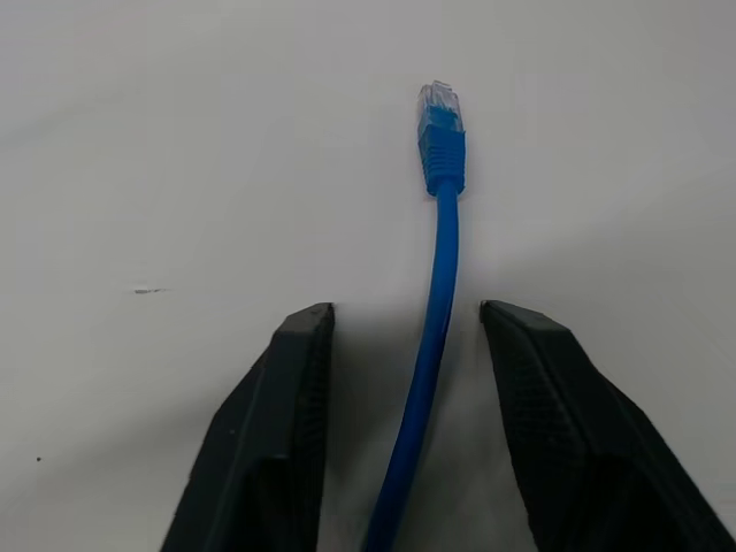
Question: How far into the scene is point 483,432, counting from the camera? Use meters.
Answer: 0.09 m

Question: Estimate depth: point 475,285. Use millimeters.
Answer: 103 mm

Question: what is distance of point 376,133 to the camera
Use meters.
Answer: 0.12 m

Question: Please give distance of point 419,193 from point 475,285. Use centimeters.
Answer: 3 cm

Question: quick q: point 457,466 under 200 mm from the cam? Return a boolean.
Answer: true

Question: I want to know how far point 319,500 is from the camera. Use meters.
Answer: 0.08 m

